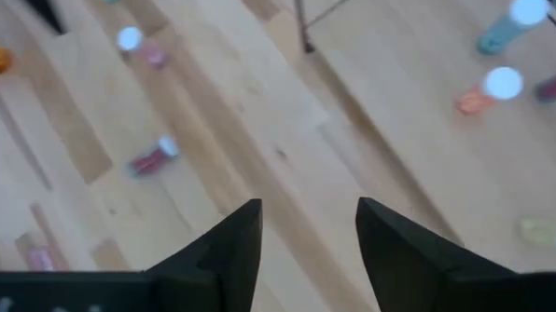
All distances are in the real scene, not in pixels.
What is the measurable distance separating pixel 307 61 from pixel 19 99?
16.15 inches

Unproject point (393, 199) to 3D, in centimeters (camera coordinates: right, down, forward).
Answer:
(13.1, 5.0, 34.0)

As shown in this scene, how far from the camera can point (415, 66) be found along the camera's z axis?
0.307 m

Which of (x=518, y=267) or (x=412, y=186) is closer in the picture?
(x=518, y=267)

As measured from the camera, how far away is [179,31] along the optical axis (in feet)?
1.325

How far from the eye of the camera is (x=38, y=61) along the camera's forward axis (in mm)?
433

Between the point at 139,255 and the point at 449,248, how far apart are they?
39.4cm

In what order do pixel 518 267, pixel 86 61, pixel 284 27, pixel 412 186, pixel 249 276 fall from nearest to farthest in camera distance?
1. pixel 249 276
2. pixel 518 267
3. pixel 412 186
4. pixel 284 27
5. pixel 86 61

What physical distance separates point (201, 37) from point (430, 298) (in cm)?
40.6

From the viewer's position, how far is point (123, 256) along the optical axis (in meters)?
0.384

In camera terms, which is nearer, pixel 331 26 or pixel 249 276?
pixel 249 276

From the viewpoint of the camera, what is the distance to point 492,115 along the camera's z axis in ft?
0.953

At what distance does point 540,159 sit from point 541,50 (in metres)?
0.107

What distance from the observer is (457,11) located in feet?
1.003

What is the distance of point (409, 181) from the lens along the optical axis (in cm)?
33.9

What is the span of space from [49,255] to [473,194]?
512 mm

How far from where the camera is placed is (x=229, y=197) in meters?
0.370

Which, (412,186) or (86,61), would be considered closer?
(412,186)

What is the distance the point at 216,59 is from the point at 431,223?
325 millimetres

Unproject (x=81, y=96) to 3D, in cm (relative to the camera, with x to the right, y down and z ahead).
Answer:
(-27.0, -8.2, 41.7)

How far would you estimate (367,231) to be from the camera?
93 millimetres

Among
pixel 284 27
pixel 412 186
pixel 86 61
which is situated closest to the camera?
pixel 412 186

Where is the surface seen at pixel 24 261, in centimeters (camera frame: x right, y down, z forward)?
(-34.0, 14.2, 40.4)
